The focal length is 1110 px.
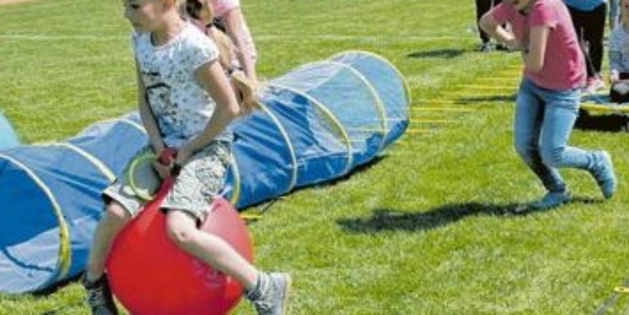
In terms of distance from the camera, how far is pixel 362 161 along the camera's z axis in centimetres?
944

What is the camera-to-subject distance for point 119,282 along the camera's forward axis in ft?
18.9

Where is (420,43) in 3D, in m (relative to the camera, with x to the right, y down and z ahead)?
(1.69, -1.82, 17.59)

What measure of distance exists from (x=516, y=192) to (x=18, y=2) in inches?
1003

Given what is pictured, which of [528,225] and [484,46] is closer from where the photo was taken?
[528,225]

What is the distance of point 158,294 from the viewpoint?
5.66 metres

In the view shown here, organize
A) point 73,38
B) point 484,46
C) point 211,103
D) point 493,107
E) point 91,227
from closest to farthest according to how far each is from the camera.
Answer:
1. point 211,103
2. point 91,227
3. point 493,107
4. point 484,46
5. point 73,38

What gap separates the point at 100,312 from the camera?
233 inches

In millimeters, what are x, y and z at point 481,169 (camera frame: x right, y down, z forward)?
(1400, 96, 9231)

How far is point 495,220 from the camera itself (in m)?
7.82

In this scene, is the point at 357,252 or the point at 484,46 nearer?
the point at 357,252

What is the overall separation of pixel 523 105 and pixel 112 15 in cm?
1956

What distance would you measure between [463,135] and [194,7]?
171 inches

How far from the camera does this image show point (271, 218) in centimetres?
827

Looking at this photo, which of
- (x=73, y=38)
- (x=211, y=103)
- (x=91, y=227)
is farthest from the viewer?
(x=73, y=38)

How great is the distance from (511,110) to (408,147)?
1.79 meters

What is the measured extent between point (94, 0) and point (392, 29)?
13002 millimetres

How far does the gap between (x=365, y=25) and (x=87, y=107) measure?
327 inches

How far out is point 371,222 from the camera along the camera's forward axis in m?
8.02

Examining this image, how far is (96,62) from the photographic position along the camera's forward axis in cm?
1757

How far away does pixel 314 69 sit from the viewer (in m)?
9.57

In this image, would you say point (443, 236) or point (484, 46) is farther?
point (484, 46)

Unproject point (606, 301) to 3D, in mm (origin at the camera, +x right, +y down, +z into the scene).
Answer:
(1635, 809, 6067)
